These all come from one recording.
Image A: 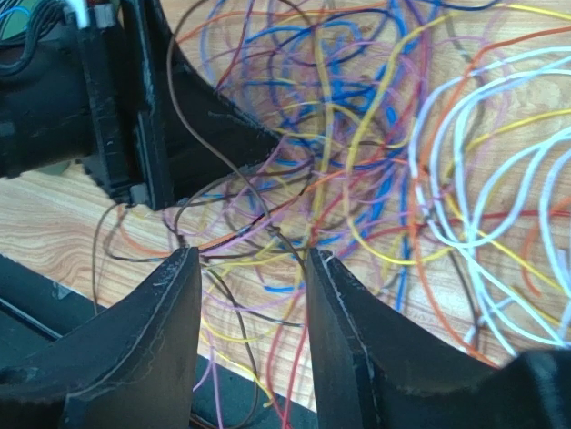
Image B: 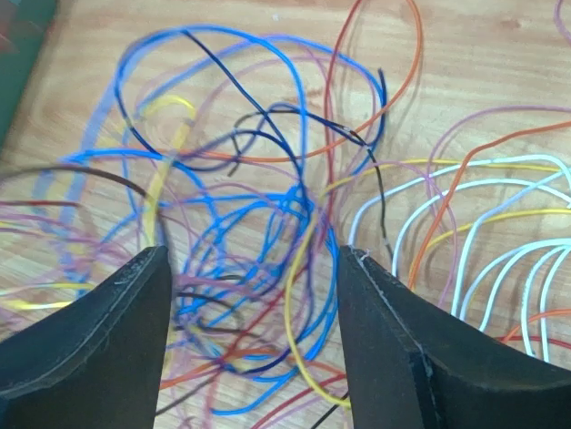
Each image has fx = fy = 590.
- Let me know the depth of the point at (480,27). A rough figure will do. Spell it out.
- thirty-one centimetres
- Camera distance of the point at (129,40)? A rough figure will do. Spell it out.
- thirty-nine centimetres
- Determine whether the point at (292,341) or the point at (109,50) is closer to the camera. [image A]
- the point at (109,50)
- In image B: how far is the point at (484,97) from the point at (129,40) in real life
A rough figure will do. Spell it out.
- twenty-three centimetres
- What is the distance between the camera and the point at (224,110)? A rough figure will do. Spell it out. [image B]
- thirty-five centimetres
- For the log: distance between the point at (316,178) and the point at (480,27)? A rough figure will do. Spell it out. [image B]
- twelve centimetres
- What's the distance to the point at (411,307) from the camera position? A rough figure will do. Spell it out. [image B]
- ten centimetres
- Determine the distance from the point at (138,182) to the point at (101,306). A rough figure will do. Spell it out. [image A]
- sixteen centimetres
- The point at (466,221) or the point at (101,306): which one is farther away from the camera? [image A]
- the point at (101,306)
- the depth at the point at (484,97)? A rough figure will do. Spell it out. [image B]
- thirty centimetres
